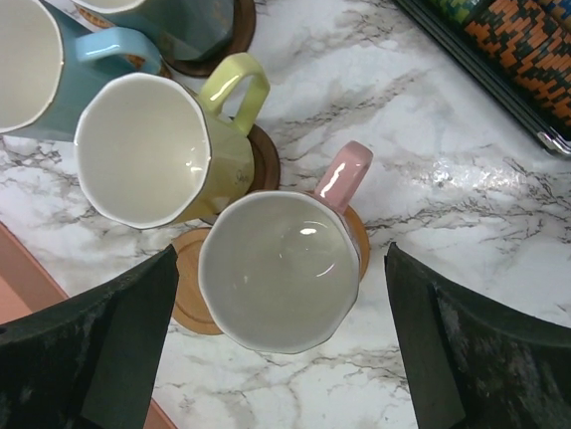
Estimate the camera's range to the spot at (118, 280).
Depth: 116 millimeters.
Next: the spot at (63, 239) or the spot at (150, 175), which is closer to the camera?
The spot at (150, 175) is closest.
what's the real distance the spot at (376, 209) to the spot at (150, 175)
Around 165 millimeters, point to point.
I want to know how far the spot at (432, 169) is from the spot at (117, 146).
Somewhere around 217 millimeters.
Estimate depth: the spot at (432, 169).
289 millimeters, roughly.
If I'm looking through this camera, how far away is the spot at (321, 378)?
The depth is 315 millimeters.
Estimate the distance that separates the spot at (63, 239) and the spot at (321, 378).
Roughly 264 millimeters in a straight line.
